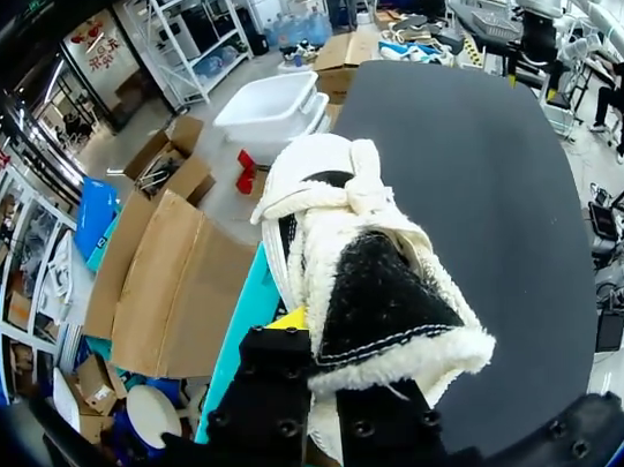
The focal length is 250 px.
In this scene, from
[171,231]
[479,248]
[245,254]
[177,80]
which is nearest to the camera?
[479,248]

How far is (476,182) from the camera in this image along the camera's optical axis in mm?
423

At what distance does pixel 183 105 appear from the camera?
2635mm

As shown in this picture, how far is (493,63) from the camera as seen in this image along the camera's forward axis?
0.894 meters

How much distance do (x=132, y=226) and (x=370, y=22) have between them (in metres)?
3.948

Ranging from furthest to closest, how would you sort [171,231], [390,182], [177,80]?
[177,80]
[171,231]
[390,182]

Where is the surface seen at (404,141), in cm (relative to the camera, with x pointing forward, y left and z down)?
(52.0, -21.8, -21.7)

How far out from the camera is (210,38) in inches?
80.70

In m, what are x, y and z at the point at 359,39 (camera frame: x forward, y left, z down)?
(1.325, -0.325, -1.391)

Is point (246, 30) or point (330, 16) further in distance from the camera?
point (246, 30)

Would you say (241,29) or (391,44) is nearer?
(391,44)

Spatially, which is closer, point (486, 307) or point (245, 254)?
point (486, 307)

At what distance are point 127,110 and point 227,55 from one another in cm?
187.6

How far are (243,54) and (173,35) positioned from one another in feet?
4.160

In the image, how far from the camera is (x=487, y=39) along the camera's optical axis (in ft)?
2.478

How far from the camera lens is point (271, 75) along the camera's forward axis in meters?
2.402

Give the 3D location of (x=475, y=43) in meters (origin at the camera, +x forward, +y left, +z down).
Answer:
(0.878, -0.988, -1.144)

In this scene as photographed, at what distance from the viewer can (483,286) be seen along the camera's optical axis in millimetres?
338

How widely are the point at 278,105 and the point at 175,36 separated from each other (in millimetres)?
2262

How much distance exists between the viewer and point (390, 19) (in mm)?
2288

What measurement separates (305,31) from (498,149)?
2638mm

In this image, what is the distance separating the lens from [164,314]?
1.666 feet

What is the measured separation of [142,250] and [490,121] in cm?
95.0
